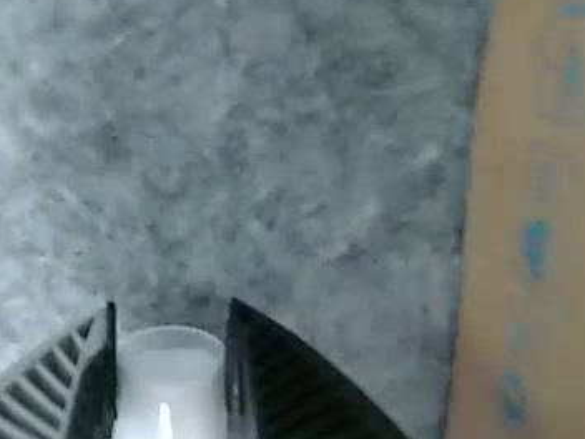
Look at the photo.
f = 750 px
The camera depth at point (98, 286) is 162 mm.
Point (399, 73) has a depth from the camera of 156 mm.
A straight line from point (193, 428) to point (280, 75) would be 71 mm long.
From the look of it, point (193, 428) is 131 mm from the camera.
Of point (27, 102) and point (361, 330), the camera is closer to point (27, 102).
